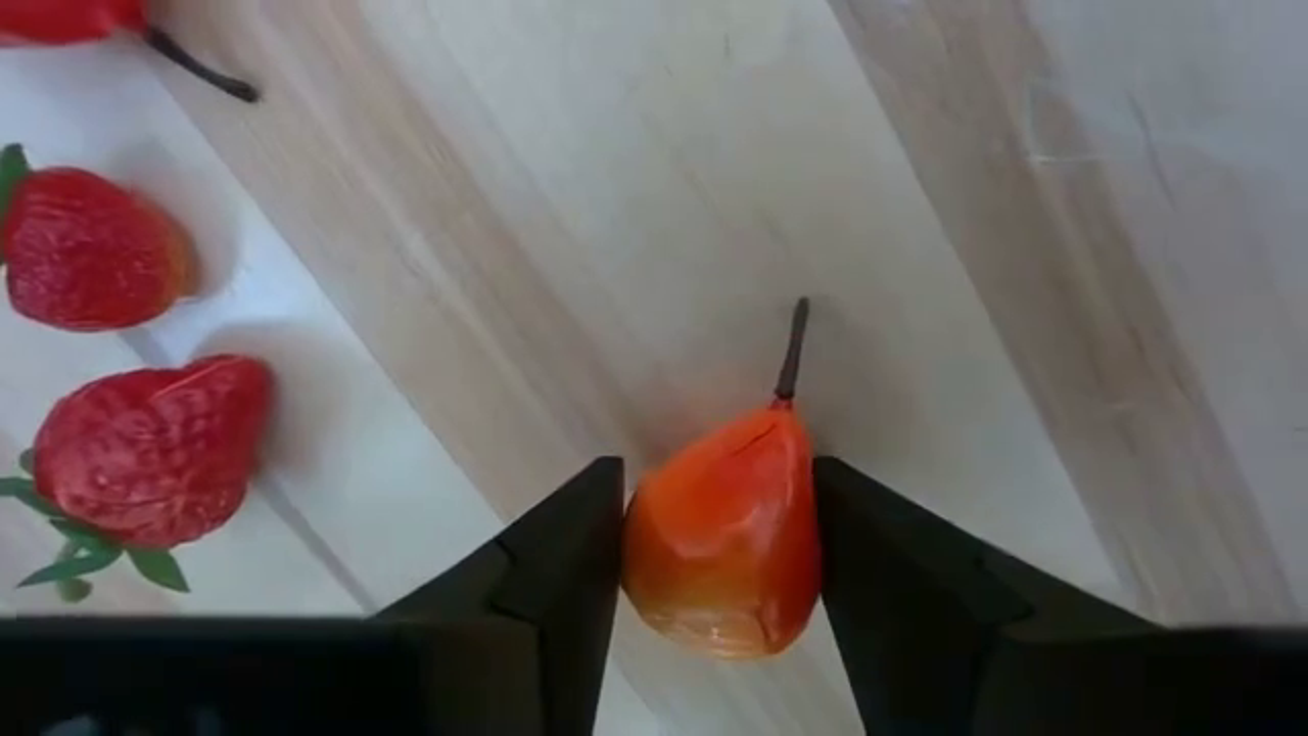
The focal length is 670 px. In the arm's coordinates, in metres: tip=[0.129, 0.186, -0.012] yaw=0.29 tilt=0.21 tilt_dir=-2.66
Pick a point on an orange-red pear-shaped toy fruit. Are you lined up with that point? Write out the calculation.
Orange-red pear-shaped toy fruit: at (722, 536)
Going straight down, the gripper lands at: (719, 484)
Error right in the picture ~ 0.002 m
Error up in the picture ~ 0.005 m, ignoring height (the point only appears below the landing spot because of the viewpoint)
Picture right, in the arm's axes = (cos(yaw), sin(yaw)) = (cos(0.29), sin(0.29)) = (0.958, 0.286)
Picture up, in the arm's axes = (-sin(yaw), cos(yaw)) = (-0.286, 0.958)
Move = error right * picture right + error up * picture up = 0.002 * (0.958, 0.286) + 0.005 * (-0.286, 0.958) = (0.000, 0.005) m
Goal = tip + move = (0.129, 0.186) + (0.000, 0.005) = (0.129, 0.191) m
Length of the move = sqrt(0.000**2 + 0.005**2) = 0.005 m
Lined up (within 0.02 m)? 0.005 < 0.02, so yes
